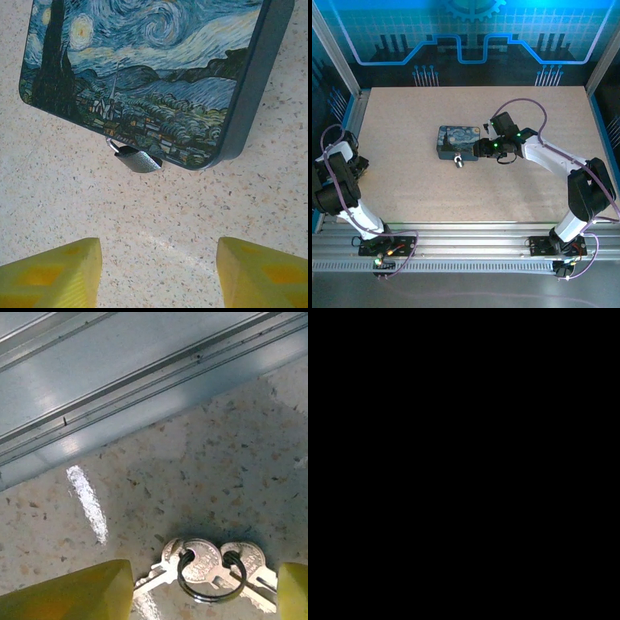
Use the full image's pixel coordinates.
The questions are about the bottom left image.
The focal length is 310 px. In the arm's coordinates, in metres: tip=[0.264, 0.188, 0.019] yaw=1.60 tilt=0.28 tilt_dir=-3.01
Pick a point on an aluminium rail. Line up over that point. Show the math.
Aluminium rail: at (103, 351)
Spot straight below the gripper: (204, 567)
Error right in the picture ≈ -0.035 m
Error up in the picture ≈ 0.069 m
Picture right, in the arm's axes = (cos(yaw), sin(yaw)) = (cos(1.60), sin(1.60)) = (-0.029, 1.000)
Picture up, in the arm's axes = (-sin(yaw), cos(yaw)) = (-1.000, -0.029)
Move = error right × picture right + error up × picture up = -0.035 × (-0.029, 1.000) + 0.069 × (-1.000, -0.029) = (-0.068, -0.037) m
Goal = tip + move = (0.264, 0.188) + (-0.068, -0.037) = (0.196, 0.151) m
Length of the move = √((-0.068)² + (-0.037)²) = 0.077 m
Lined up to begin with (within 0.02 m)? 0.077 ≥ 0.02, so no
